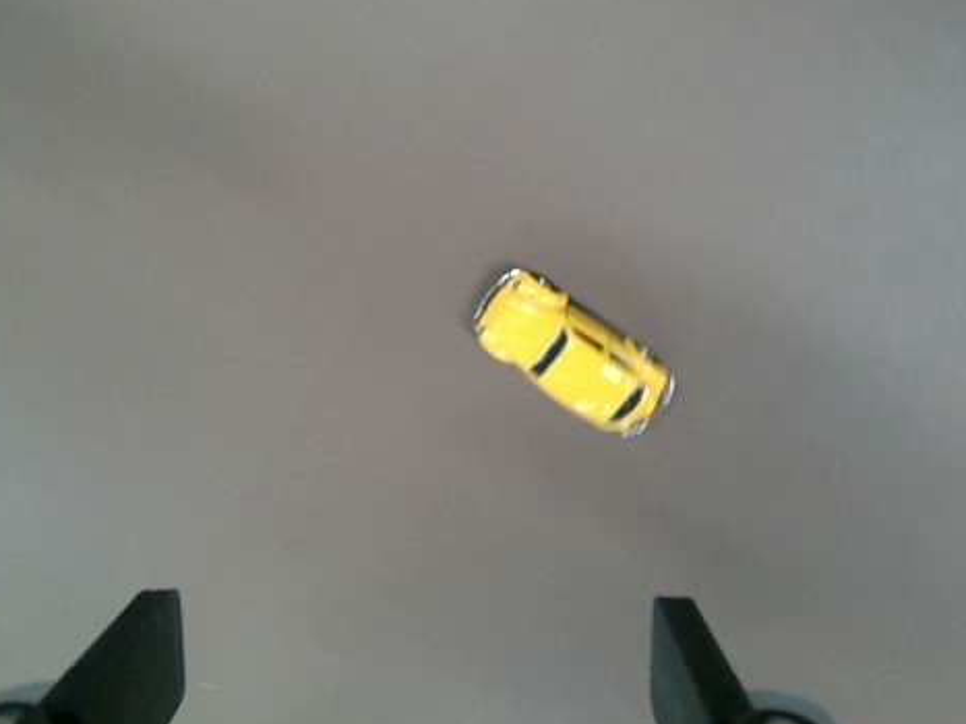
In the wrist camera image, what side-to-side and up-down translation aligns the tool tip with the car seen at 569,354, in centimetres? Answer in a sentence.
It needs 6.0 cm to the right and 1.5 cm up.
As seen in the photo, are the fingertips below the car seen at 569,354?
Yes.
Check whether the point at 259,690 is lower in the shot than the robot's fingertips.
Yes.
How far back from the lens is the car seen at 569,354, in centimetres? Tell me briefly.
40.5 cm.
